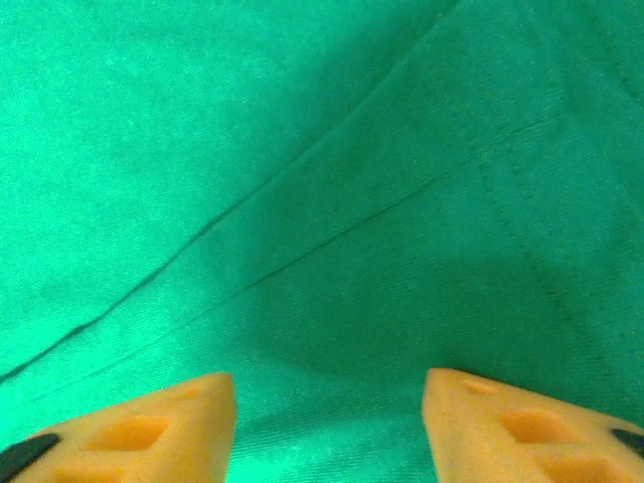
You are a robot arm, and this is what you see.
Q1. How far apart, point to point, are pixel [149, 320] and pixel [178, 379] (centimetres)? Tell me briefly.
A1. Close to 2.0 cm.

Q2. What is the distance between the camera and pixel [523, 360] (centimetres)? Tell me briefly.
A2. Around 8.4 cm.

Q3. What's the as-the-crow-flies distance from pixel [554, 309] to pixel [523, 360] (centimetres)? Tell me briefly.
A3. Roughly 1.3 cm in a straight line.

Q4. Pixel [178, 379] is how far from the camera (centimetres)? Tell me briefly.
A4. Maybe 11.9 cm.

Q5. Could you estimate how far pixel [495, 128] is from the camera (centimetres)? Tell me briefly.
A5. 8.3 cm from the camera.

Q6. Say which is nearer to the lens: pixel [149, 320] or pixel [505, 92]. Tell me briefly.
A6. Pixel [505, 92].

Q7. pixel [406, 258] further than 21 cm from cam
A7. no

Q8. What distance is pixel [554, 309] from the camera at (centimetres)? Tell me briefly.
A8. About 8.2 cm from the camera.

